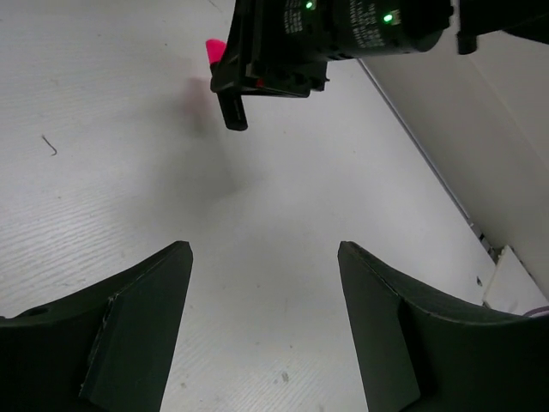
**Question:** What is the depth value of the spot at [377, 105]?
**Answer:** 59.7 cm

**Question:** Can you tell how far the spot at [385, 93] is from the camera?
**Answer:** 65.3 cm

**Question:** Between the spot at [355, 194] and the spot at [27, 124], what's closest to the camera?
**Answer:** the spot at [27, 124]

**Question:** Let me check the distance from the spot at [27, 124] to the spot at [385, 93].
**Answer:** 58.9 cm

